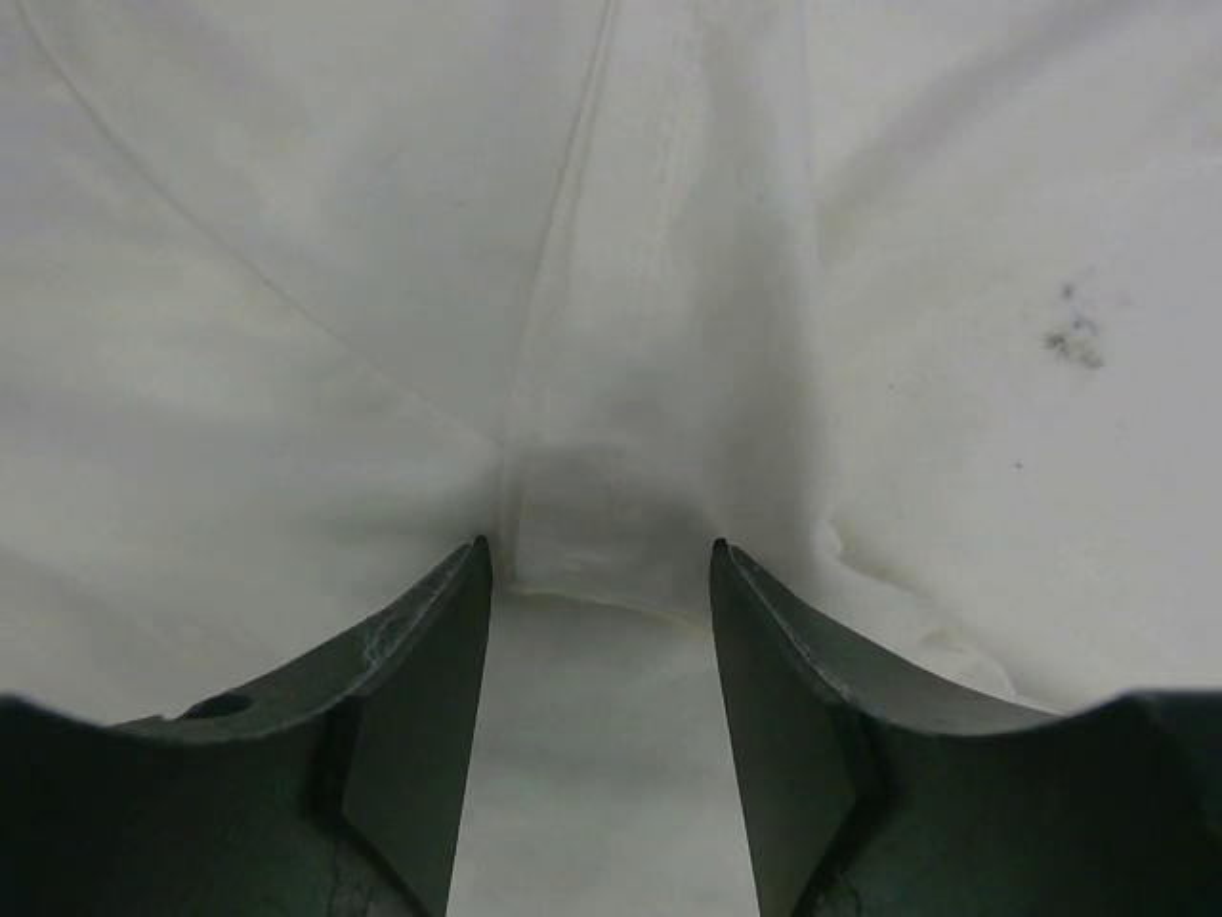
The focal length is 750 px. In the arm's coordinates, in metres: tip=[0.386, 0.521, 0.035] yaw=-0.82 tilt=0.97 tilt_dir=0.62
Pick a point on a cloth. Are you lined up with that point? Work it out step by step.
Cloth: pixel (617, 285)
Spot straight below the gripper: (588, 562)
Error right in the picture ~ 0.006 m
Error up in the picture ~ 0.060 m
Picture right, in the arm's axes = (cos(yaw), sin(yaw)) = (cos(-0.82), sin(-0.82)) = (0.682, -0.731)
Picture up, in the arm's axes = (-sin(yaw), cos(yaw)) = (0.731, 0.682)
Move = error right * picture right + error up * picture up = 0.006 * (0.682, -0.731) + 0.060 * (0.731, 0.682) = (0.048, 0.037) m
Target = tip + move = (0.386, 0.521) + (0.048, 0.037) = (0.434, 0.558) m
Length of the move = sqrt(0.048**2 + 0.037**2) = 0.061 m
Lined up (within 0.02 m)? 0.061 >= 0.02, so no
